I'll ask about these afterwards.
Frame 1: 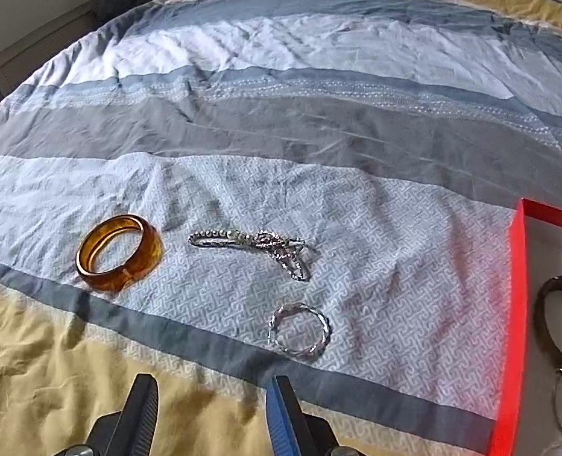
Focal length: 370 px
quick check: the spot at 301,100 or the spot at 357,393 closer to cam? spot at 357,393
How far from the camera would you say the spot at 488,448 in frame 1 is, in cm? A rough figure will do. 17
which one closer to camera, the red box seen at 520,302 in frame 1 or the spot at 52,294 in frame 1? red box seen at 520,302 in frame 1
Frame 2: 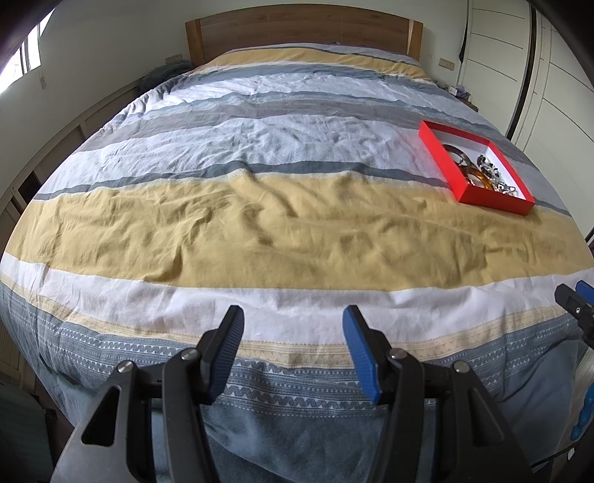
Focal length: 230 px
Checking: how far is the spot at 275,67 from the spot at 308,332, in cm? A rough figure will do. 121
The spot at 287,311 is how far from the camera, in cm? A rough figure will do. 18
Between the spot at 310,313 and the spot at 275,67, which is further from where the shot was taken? spot at 275,67
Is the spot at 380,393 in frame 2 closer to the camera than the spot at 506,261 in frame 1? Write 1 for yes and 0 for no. 1
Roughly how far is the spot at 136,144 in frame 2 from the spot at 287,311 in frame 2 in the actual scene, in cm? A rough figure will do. 51
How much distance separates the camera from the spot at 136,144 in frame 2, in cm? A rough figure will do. 39
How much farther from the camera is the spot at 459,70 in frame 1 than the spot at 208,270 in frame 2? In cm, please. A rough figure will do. 30
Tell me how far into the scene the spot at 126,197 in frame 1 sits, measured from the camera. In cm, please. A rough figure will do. 35
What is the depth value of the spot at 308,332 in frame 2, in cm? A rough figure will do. 16
